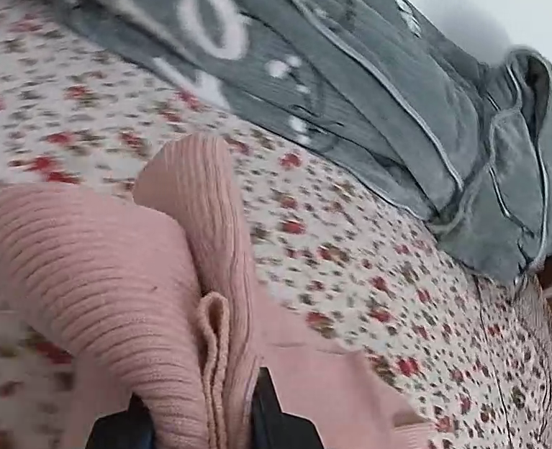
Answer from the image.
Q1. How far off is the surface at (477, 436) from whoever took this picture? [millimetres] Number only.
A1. 439

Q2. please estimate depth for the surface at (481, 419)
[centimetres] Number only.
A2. 46.7

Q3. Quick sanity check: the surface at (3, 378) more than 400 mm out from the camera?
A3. No

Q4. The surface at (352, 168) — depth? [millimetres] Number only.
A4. 600

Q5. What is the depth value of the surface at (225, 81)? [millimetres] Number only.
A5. 493

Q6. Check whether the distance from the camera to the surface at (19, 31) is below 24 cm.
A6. No

